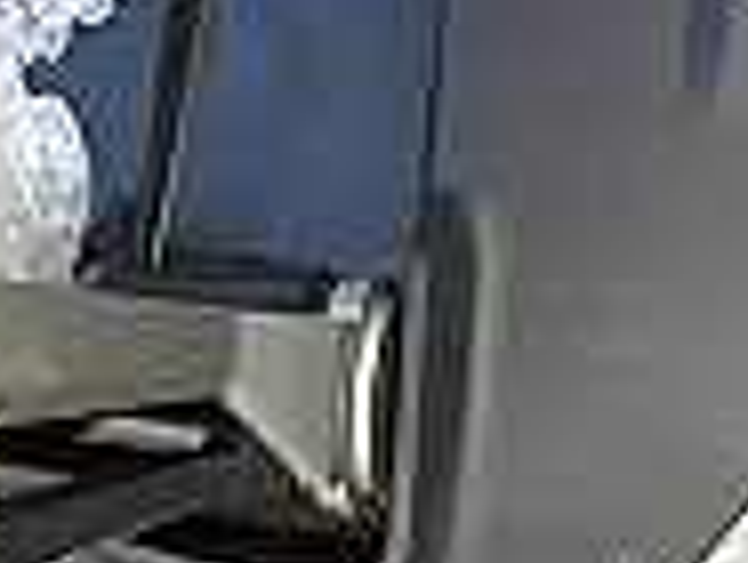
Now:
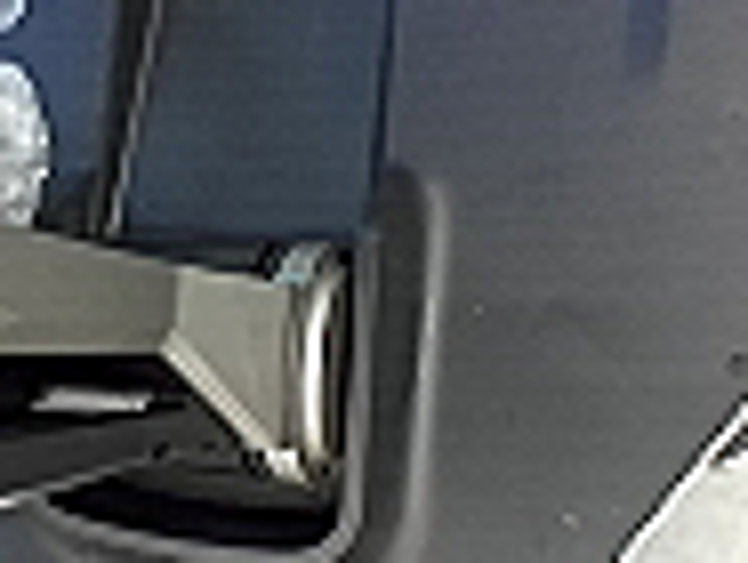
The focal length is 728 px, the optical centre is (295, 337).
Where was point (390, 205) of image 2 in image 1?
[439, 236]
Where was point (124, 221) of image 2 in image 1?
[173, 249]
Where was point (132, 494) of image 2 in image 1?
[180, 521]
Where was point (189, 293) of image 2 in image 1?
[244, 340]
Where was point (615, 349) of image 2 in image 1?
[670, 386]
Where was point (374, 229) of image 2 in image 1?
[422, 260]
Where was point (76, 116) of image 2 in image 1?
[126, 146]
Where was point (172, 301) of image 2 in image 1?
[229, 349]
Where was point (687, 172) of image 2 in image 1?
[746, 206]
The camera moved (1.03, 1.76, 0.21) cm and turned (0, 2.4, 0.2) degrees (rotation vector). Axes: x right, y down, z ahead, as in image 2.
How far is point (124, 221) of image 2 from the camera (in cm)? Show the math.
Same point in image 1: (173, 249)
Lens distortion: small
Without the rotation = (173, 249) rotated by (0, -2.4, -0.2) degrees = (141, 249)
Shift in y = 249 - 221 = 28 px
Pixels from centre = 249 - 337 = -88 px
Depth = (focal length · move down - pixels from centre · move ahead) / shift = (728 · 1.76 - (-88) · 0.21) / 28 = (1281.28 - (-18.48)) / 28 = 1299.76 / 28 = 46.4 cm
